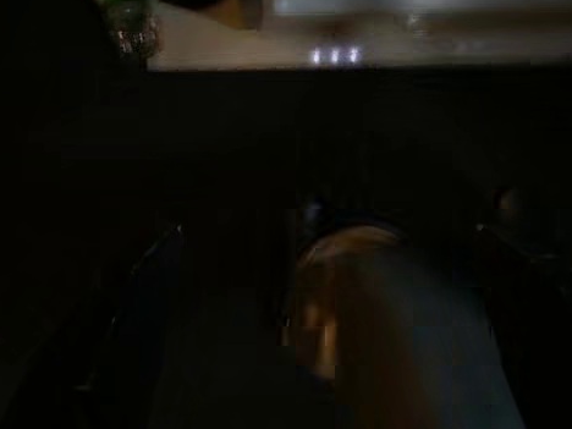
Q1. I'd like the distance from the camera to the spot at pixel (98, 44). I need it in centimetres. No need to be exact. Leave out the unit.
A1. 63

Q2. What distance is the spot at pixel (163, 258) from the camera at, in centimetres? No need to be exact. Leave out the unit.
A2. 10

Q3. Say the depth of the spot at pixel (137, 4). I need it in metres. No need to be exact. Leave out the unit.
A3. 0.57

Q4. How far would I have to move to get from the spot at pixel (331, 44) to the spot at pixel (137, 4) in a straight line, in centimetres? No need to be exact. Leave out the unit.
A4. 25

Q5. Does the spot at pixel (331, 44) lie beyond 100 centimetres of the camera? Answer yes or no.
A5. no

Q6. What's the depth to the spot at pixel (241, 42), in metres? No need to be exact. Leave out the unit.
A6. 0.64

